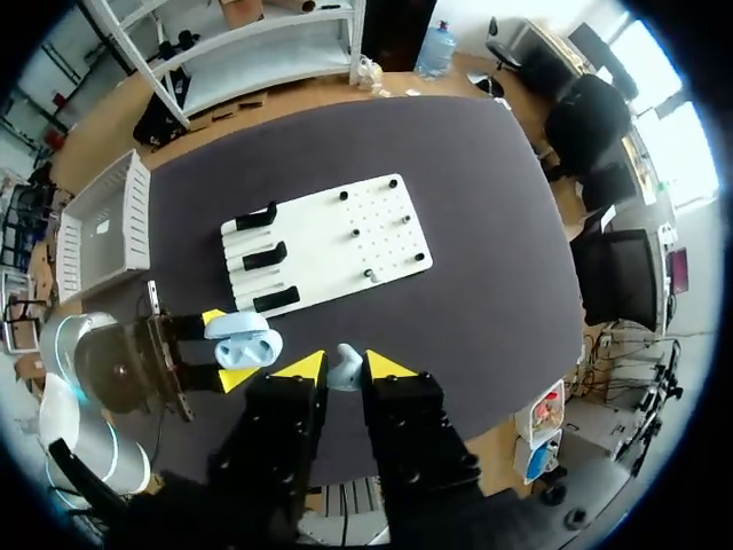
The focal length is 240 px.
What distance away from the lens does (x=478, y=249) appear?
1.199ft

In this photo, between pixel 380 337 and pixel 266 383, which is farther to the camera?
pixel 380 337

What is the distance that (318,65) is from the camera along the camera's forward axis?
3.538 feet

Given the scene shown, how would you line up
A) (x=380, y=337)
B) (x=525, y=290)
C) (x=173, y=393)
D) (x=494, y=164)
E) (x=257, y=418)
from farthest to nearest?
(x=494, y=164)
(x=525, y=290)
(x=380, y=337)
(x=173, y=393)
(x=257, y=418)

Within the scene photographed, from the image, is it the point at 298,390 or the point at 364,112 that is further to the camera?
the point at 364,112

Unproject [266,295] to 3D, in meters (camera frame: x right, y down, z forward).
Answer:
(-0.116, 0.038, 0.312)

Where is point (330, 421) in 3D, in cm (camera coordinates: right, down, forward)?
(-3.4, 23.7, 31.9)

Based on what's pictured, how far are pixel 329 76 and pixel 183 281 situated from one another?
1578mm

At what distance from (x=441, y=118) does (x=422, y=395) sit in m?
0.495

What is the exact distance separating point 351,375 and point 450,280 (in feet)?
0.994

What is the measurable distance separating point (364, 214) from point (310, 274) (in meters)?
0.118

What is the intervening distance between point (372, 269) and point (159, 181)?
0.451m

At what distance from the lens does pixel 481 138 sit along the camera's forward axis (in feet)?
1.303

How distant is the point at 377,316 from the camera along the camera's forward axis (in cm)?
34.3

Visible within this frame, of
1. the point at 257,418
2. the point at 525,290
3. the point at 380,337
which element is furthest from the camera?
the point at 525,290

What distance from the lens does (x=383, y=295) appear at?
347 mm

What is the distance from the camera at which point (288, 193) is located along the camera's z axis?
14.10 inches

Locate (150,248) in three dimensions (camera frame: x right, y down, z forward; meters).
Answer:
(-0.373, -0.035, 0.332)

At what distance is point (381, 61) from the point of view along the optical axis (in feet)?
3.837

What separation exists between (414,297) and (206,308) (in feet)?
1.052

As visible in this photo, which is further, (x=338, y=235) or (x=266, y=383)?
(x=338, y=235)

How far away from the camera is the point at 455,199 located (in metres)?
0.373

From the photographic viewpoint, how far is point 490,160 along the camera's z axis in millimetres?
391
